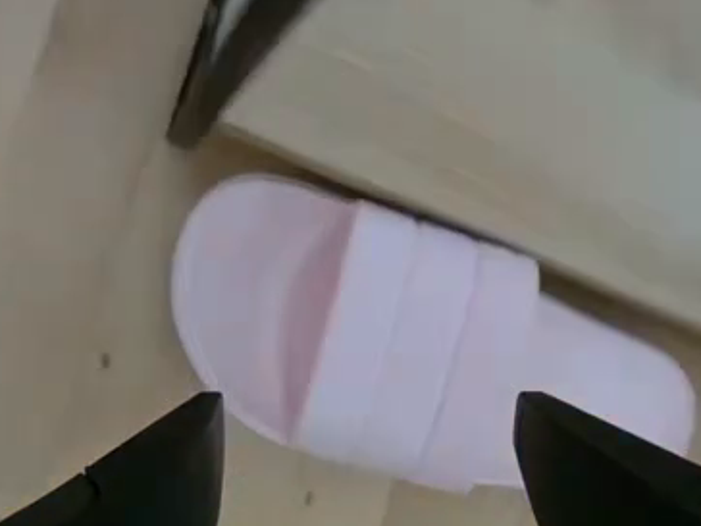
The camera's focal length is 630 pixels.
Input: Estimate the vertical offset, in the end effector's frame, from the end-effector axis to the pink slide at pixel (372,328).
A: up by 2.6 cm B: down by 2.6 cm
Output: B
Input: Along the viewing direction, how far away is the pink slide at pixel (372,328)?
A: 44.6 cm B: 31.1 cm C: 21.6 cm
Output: C
